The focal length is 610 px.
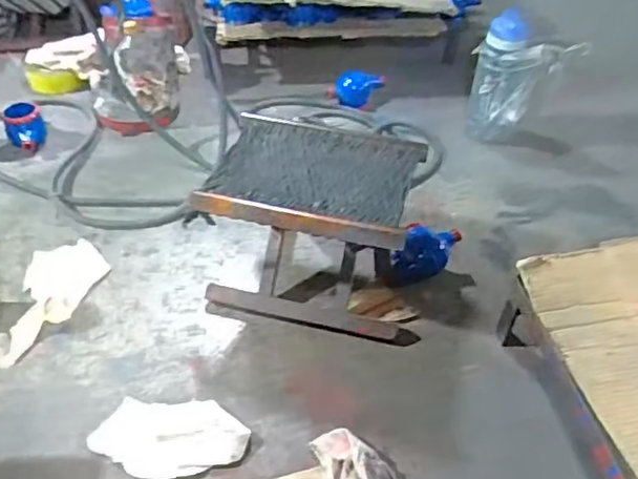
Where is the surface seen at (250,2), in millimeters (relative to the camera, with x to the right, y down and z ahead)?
(-173, -596, 1535)

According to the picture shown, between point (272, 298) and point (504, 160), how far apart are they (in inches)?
32.05

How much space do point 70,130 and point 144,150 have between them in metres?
0.20

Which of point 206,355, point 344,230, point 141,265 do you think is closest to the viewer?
point 344,230

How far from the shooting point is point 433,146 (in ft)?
4.80

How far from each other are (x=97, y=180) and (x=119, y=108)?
0.693 ft

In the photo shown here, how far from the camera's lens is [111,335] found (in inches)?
40.26

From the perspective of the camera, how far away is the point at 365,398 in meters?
0.95

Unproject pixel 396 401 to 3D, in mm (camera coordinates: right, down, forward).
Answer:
(118, 249, 935)

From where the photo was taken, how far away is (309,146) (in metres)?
1.05

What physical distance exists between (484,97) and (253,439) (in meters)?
0.94

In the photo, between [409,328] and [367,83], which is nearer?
[409,328]

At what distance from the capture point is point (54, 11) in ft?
5.66

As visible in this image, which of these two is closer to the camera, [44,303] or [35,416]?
[35,416]

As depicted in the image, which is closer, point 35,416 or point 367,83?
point 35,416

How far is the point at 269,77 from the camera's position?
1.65 meters

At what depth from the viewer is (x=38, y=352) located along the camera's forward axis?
3.256 feet

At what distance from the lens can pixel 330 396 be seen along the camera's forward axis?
94.3 cm

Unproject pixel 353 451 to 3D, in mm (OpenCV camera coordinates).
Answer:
(47, 291, 839)

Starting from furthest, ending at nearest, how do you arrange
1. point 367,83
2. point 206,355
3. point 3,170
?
1. point 367,83
2. point 3,170
3. point 206,355

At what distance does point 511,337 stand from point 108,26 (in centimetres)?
115.2

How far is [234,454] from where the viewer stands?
859 mm
